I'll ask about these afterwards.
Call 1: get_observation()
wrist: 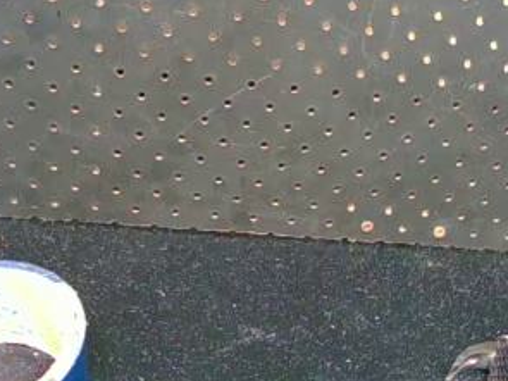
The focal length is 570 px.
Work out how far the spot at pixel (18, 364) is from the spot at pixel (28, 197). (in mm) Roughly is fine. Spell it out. one hundred twenty-three millimetres
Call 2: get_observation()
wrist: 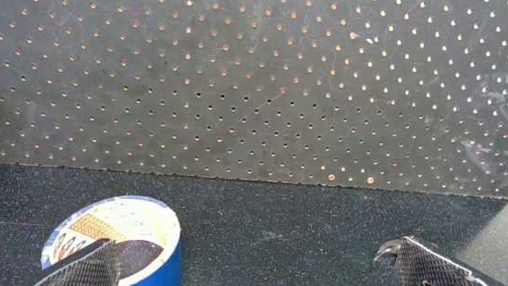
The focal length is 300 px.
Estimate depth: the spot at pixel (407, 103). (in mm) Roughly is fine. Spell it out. three hundred twenty-nine millimetres
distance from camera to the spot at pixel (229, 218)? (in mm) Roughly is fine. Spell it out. three hundred eleven millimetres
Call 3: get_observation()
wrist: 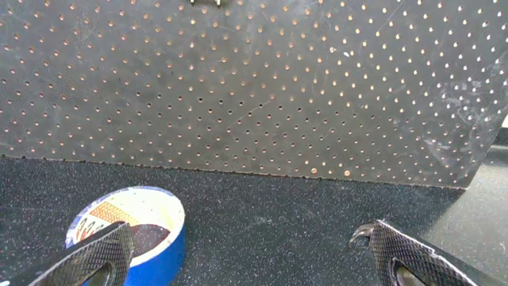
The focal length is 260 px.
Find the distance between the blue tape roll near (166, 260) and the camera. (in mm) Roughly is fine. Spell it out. two hundred nine millimetres
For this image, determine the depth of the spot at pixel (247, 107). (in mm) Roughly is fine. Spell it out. three hundred twenty-eight millimetres
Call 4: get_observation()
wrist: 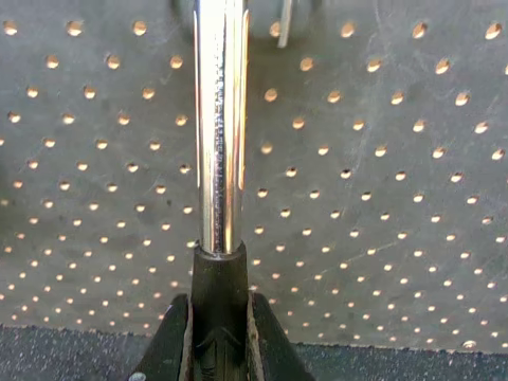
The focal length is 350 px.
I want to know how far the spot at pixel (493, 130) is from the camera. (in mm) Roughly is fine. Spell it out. one hundred fifty-one millimetres
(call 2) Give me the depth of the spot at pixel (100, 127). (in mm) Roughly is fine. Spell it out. three hundred thirty-eight millimetres
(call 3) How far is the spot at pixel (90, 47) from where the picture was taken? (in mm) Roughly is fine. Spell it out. two hundred ninety-two millimetres
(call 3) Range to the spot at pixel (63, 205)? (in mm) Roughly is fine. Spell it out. two hundred eighty-seven millimetres
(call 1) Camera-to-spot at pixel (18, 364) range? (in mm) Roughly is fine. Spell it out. two hundred sixty-one millimetres
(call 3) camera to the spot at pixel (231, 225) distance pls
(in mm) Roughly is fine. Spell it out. two hundred eighty-eight millimetres
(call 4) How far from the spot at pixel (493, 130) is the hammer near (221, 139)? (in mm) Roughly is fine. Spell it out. one hundred thirty-one millimetres
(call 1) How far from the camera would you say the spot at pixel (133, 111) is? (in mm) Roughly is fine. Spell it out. three hundred twenty-eight millimetres
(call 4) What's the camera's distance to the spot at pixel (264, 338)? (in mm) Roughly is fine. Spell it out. seventy-four millimetres
